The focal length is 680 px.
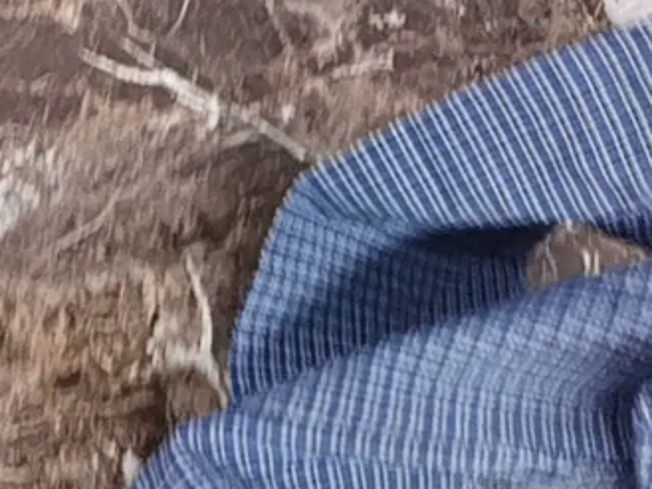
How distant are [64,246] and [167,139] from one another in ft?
0.245

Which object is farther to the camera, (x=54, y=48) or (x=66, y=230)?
(x=54, y=48)

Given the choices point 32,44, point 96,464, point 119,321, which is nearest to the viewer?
point 96,464

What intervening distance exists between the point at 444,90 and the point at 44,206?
24.2 centimetres

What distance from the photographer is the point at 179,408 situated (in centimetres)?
28.6

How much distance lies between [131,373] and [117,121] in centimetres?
12.3

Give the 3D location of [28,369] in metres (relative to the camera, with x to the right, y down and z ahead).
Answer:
(-0.127, 0.053, 0.269)

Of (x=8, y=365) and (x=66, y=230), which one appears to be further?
(x=66, y=230)

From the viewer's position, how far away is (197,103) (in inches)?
13.39

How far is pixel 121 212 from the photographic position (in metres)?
0.307

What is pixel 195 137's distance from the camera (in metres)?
0.334

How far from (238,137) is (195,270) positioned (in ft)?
0.246

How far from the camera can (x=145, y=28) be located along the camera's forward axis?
344mm

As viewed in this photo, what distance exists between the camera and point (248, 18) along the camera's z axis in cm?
37.0

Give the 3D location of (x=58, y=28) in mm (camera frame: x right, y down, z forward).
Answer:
(-142, -112, 326)

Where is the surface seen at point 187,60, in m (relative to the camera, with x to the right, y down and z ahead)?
(-0.074, -0.097, 0.347)

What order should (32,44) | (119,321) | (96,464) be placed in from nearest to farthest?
(96,464) → (119,321) → (32,44)

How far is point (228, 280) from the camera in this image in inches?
12.40

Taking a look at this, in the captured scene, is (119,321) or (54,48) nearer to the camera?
(119,321)

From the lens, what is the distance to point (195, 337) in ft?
0.984

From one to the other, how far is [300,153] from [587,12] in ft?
0.960

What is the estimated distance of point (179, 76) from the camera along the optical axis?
1.121 ft

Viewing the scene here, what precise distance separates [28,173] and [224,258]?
4.01 inches
